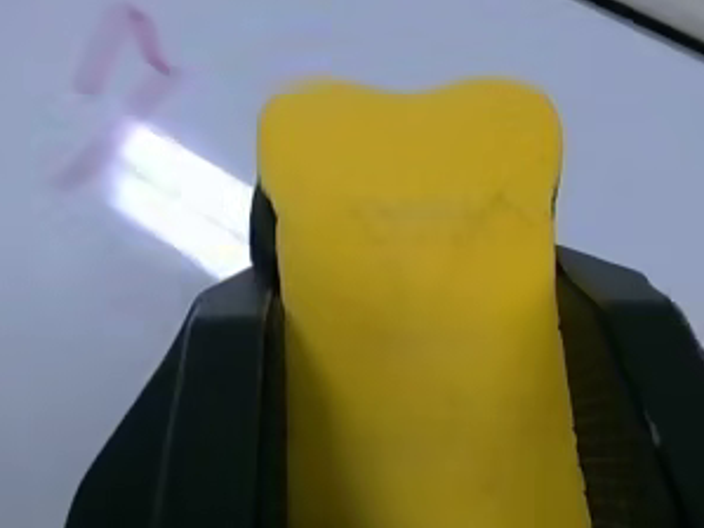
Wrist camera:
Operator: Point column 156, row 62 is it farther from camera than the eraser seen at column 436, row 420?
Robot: yes
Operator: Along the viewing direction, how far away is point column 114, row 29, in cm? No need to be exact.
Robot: 24 cm
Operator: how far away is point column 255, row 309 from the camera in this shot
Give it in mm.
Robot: 87 mm
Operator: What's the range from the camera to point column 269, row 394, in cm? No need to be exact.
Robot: 8 cm
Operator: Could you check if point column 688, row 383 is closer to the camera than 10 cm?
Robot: yes
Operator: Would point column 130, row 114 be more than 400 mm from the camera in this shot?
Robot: no
